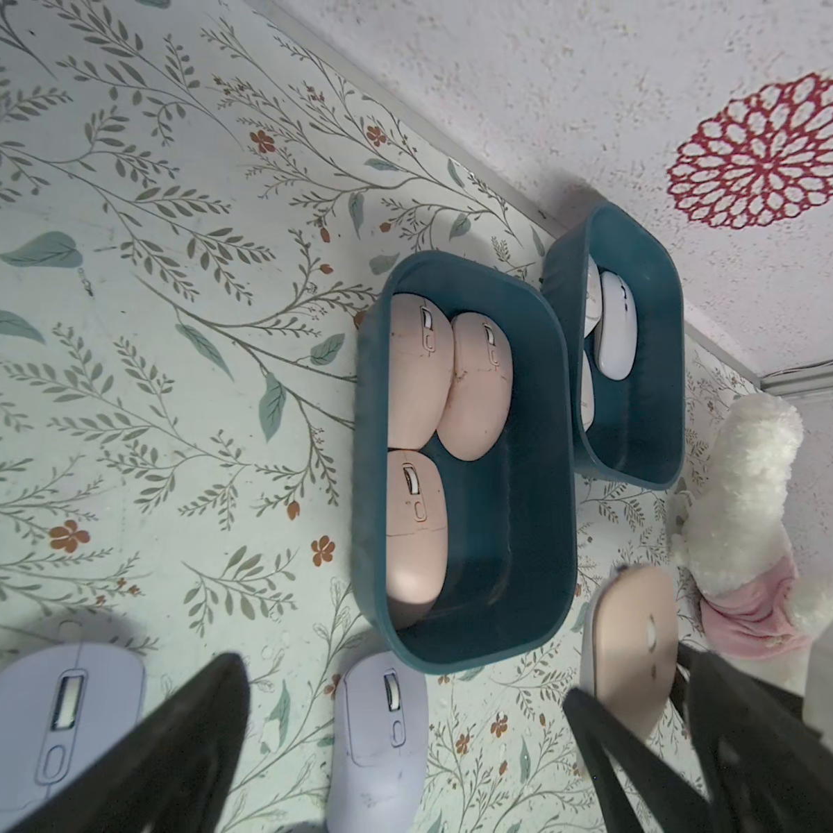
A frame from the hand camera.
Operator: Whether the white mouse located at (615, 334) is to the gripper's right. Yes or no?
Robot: yes
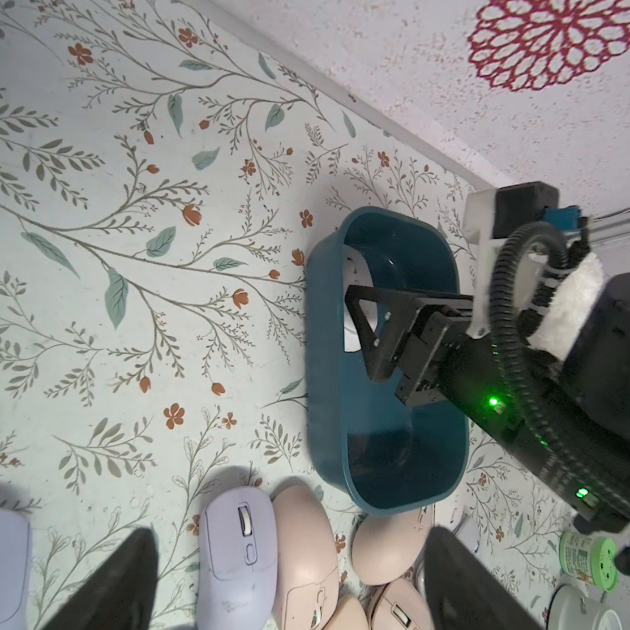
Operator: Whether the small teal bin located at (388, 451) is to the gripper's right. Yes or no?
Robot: yes
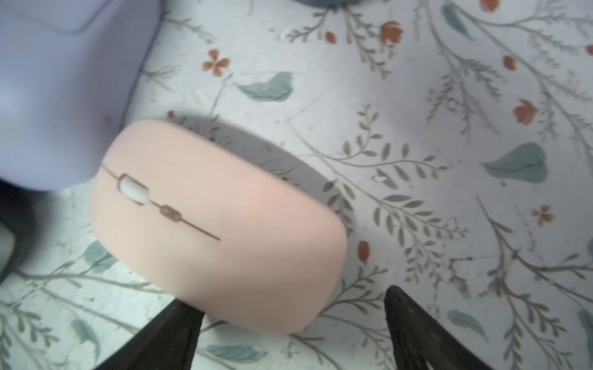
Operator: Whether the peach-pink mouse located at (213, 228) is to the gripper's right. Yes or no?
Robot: no
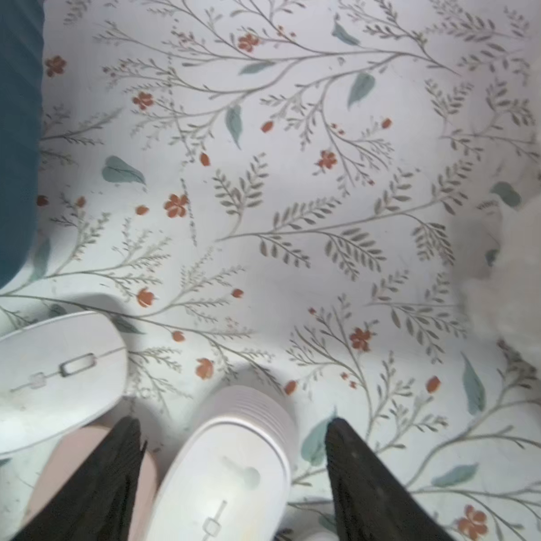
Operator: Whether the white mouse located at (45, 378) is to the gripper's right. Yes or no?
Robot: no
